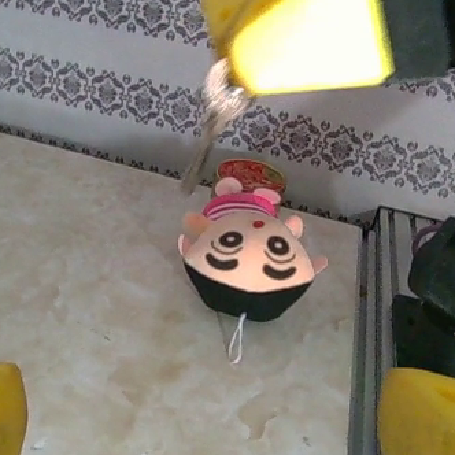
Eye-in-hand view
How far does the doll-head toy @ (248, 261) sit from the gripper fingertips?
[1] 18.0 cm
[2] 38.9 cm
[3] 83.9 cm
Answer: [2]
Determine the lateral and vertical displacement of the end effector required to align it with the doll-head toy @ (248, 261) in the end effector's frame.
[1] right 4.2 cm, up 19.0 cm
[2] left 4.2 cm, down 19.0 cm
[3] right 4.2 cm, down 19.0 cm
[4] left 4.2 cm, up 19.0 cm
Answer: [3]
